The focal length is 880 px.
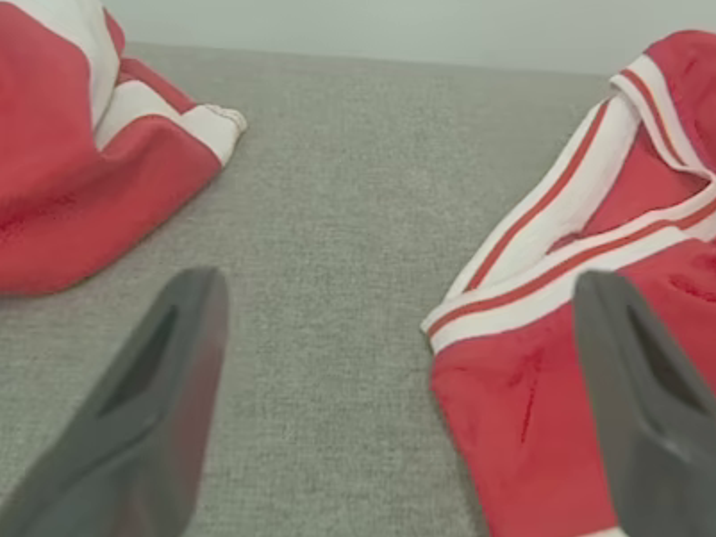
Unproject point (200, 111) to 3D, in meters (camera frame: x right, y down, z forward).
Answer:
(-0.062, -0.062, 0.343)

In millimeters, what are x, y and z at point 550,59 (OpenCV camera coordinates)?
(143, -155, 638)

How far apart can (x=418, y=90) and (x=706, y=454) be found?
1.122 ft

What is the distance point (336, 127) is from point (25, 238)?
0.147 meters

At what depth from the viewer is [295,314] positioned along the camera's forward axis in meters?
0.259

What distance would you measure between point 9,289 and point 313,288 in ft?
0.292

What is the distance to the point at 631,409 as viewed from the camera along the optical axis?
86 millimetres

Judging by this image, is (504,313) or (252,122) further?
(252,122)

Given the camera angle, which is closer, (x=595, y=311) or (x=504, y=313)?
(x=595, y=311)

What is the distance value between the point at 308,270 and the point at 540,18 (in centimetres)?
41.7

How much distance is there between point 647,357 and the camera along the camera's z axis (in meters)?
0.092

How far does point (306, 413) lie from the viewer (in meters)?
0.230

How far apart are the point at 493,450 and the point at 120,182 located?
0.144m

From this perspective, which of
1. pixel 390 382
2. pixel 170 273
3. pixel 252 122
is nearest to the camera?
pixel 390 382

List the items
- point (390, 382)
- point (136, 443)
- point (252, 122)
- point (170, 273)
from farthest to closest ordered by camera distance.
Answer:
point (252, 122) > point (170, 273) > point (390, 382) > point (136, 443)

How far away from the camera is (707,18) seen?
0.621 meters

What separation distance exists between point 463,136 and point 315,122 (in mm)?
63

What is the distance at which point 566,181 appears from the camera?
0.959ft

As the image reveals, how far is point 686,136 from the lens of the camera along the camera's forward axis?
1.016ft

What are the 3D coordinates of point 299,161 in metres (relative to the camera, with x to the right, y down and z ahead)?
(-0.022, -0.041, 0.334)

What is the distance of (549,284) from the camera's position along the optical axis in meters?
0.245

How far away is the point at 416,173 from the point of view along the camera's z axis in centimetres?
33.1
